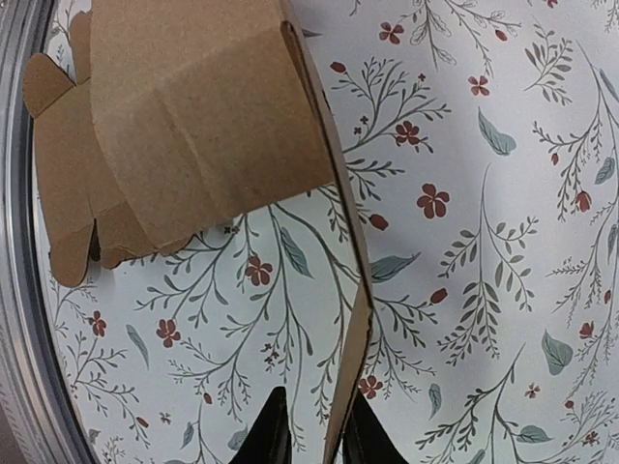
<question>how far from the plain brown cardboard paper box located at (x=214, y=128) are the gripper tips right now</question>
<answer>8.3 cm</answer>
